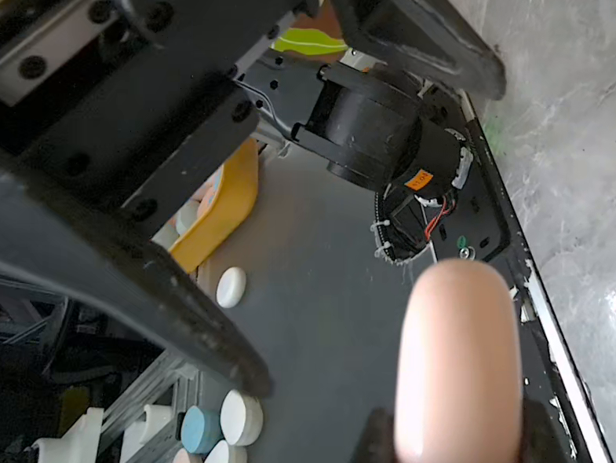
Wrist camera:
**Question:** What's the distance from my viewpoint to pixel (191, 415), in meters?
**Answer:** 0.725 meters

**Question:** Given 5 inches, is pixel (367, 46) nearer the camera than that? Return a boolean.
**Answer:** false

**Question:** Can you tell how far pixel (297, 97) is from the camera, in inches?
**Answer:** 15.9 inches

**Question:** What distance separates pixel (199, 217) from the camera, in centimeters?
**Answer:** 82.1 centimeters

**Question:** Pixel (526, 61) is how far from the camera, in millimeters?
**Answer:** 435 millimeters

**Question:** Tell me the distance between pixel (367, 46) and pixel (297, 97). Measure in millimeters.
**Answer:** 231 millimeters

